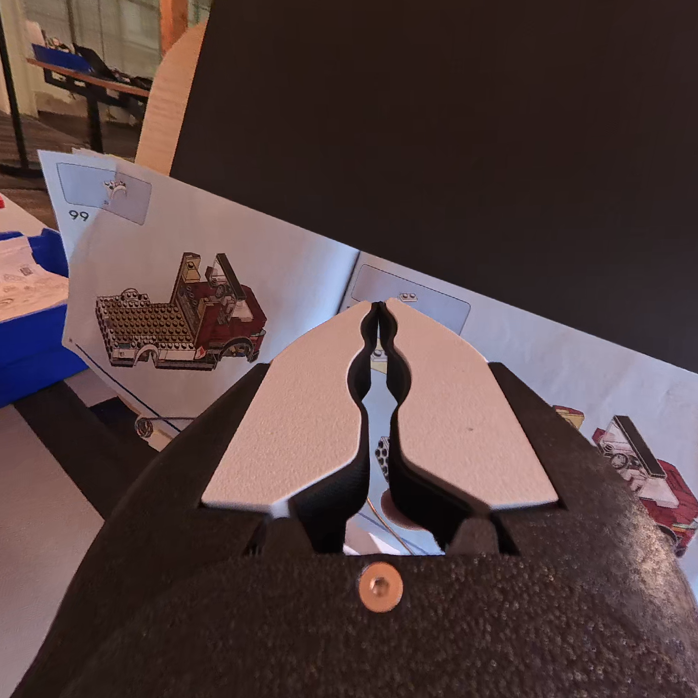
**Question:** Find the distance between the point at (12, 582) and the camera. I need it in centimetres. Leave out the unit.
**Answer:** 29.4

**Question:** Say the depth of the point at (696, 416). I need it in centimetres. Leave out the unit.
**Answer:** 12.9

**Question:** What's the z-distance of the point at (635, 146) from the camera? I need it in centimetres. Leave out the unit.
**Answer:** 12.7

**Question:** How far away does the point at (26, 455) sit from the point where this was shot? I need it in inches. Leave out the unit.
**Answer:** 14.8

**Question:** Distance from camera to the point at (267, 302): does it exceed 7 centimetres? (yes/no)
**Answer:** yes

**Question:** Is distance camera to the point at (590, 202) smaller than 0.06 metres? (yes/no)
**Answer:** no

